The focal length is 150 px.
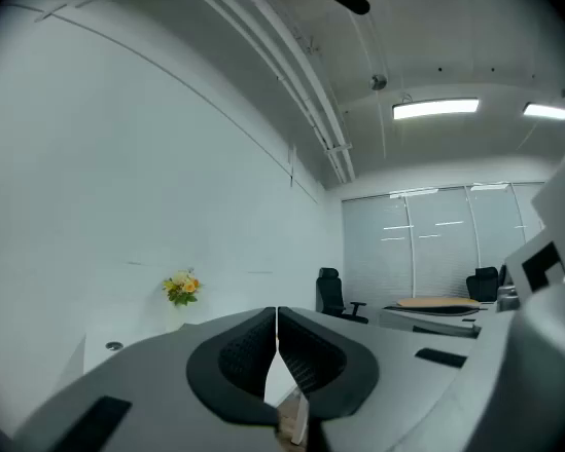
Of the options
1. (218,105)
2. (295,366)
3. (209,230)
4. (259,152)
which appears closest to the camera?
(295,366)

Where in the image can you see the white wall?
(103, 199)

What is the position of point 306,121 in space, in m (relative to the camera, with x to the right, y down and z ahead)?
(0.403, -1.747, 2.338)

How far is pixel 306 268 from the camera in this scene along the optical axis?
182.5cm

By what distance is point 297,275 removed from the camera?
5.346 ft

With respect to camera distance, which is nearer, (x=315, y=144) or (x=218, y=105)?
(x=218, y=105)

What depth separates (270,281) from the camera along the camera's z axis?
1.215 metres

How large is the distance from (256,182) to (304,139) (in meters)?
1.507

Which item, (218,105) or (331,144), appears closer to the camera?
(218,105)

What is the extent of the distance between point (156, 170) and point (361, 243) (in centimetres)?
261.8

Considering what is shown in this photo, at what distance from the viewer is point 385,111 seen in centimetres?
197.4

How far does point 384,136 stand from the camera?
1.886m

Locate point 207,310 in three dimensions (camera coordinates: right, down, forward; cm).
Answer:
(-40.7, 46.0, 72.2)

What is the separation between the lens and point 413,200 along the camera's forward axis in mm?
2050

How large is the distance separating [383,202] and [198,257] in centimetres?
267.1

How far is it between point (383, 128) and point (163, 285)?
9.189 ft

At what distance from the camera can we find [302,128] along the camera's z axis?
7.177ft

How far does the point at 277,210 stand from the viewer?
1.401 meters
